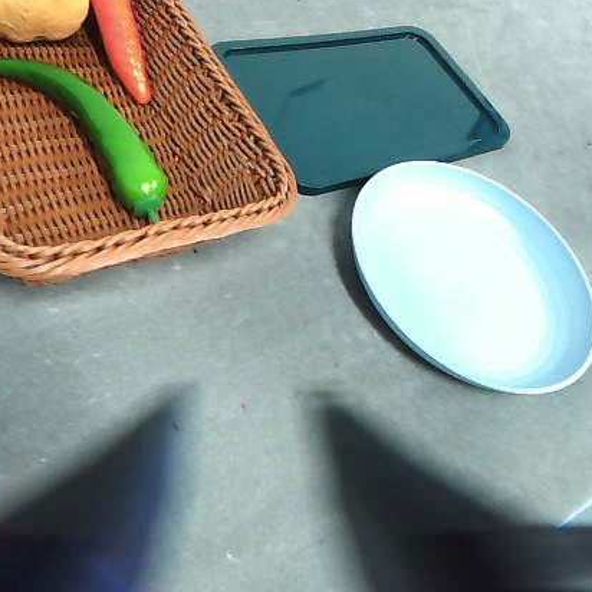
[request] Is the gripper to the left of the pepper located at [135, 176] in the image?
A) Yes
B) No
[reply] B
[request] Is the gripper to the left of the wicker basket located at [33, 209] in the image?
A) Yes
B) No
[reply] B
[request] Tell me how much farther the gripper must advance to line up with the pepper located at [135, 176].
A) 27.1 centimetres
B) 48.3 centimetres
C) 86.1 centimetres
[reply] A
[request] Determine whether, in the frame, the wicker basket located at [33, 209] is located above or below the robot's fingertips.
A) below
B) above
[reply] B
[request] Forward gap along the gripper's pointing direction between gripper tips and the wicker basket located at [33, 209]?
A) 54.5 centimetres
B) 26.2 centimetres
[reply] B
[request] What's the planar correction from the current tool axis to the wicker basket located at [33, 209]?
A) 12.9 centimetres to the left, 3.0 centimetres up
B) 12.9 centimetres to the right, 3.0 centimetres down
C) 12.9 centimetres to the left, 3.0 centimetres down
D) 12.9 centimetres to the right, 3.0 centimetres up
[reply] C
